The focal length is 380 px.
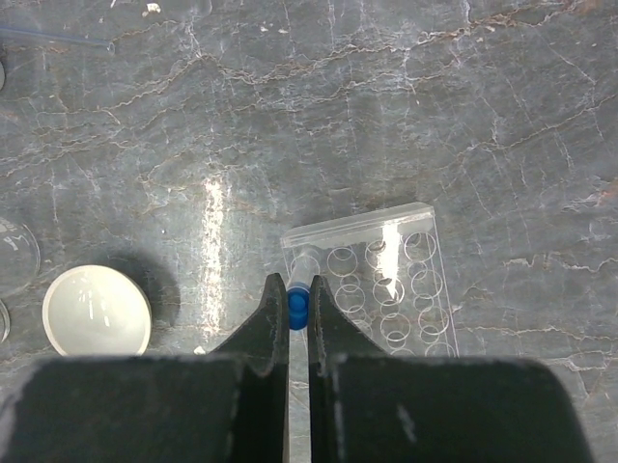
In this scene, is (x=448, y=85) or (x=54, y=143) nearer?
(x=448, y=85)

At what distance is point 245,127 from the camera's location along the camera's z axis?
21.3 cm

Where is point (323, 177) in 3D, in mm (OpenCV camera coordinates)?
(9, -31, 213)

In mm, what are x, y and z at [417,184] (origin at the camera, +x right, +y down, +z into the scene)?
(61, -26, 208)

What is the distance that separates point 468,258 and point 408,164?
6.3cm

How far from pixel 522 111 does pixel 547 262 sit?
0.08 metres

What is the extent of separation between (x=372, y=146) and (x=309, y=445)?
16.8cm

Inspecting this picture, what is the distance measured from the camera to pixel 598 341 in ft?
0.69

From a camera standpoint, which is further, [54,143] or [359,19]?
[54,143]

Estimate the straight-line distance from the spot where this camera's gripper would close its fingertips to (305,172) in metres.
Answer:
0.09

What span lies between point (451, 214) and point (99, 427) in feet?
0.67

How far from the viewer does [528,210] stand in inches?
8.04

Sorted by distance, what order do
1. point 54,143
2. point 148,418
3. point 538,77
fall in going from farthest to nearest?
point 54,143 → point 538,77 → point 148,418

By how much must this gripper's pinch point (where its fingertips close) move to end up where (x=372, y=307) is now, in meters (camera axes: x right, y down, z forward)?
(0.040, 0.023, 0.071)

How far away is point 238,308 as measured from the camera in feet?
0.75

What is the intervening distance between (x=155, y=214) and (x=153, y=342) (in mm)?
82

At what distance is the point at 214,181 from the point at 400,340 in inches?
5.61

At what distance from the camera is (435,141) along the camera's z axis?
204 millimetres

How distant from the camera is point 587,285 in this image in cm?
20.6

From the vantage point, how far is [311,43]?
0.20 metres

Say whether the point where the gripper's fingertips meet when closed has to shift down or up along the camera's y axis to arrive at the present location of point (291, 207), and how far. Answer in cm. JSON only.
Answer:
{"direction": "up", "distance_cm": 3.5}

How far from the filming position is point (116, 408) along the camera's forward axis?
32 mm

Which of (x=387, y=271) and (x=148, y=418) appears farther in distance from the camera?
(x=387, y=271)

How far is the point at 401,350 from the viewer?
222mm

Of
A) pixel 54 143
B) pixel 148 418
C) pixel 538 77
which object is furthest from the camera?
pixel 54 143

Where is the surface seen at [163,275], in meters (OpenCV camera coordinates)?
(-0.088, 0.026, 0.231)

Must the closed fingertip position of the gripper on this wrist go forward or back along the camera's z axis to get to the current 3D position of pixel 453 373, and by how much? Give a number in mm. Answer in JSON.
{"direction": "back", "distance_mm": 115}
